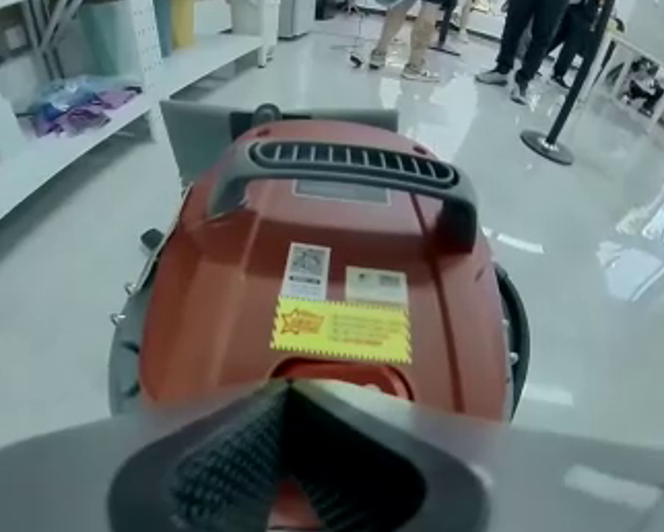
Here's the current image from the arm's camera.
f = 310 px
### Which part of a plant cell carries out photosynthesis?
The chloroplast

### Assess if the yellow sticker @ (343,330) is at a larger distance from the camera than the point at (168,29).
no

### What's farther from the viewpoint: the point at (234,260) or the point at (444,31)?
point at (444,31)

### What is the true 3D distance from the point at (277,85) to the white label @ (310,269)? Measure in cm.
150.9

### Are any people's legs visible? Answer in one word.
Yes

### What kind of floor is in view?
A shiny, pale indoor floor

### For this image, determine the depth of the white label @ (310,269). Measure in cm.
14.7

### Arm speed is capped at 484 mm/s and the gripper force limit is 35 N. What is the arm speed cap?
The arm speed is capped at 484 mm/s.

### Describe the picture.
A red machine with a dark grey handle and several stickers sits on a glossy floor, with shelves to the left and people's legs in the background.

